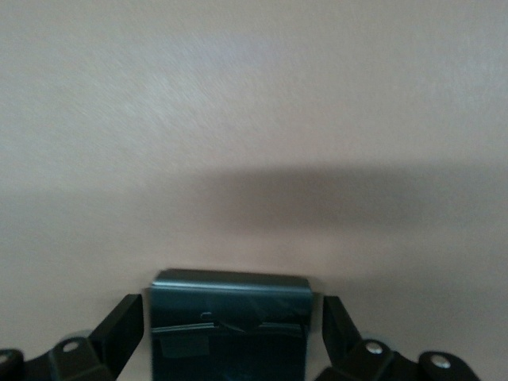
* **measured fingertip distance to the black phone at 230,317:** 3.2cm
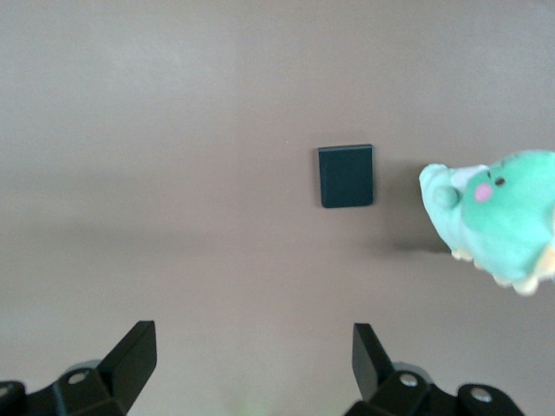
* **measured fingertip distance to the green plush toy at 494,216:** 25.4cm
